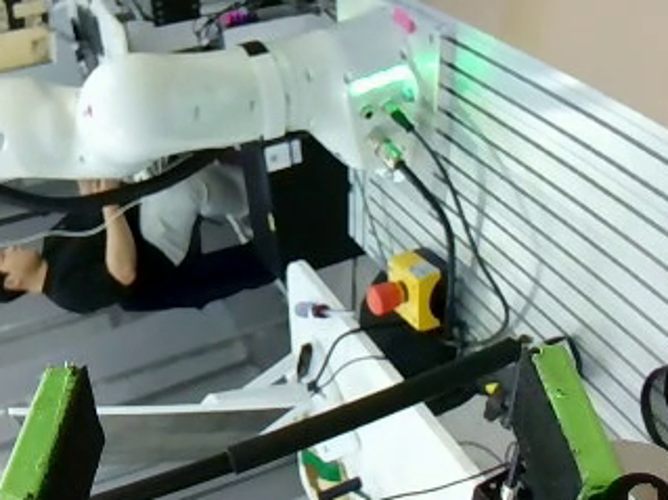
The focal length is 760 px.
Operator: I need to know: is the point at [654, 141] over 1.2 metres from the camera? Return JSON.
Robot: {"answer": false}
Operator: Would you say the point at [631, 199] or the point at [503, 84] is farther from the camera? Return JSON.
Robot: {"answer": "point at [503, 84]"}
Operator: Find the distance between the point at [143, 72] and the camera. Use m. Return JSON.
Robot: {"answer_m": 0.754}
